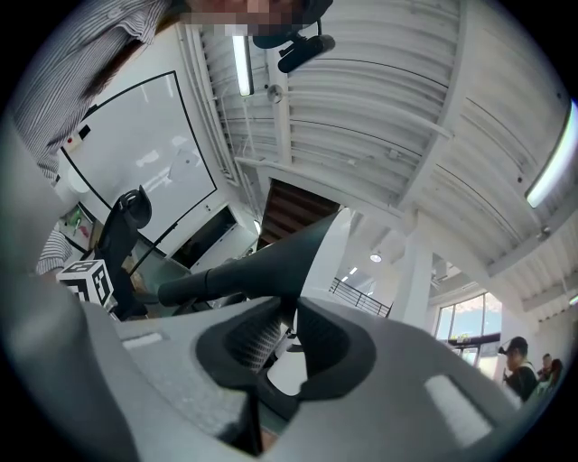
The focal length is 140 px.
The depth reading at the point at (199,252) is three hundred forty-four centimetres.
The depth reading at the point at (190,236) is two hundred eighty-seven centimetres.
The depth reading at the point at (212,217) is three hundred thirty-four centimetres.
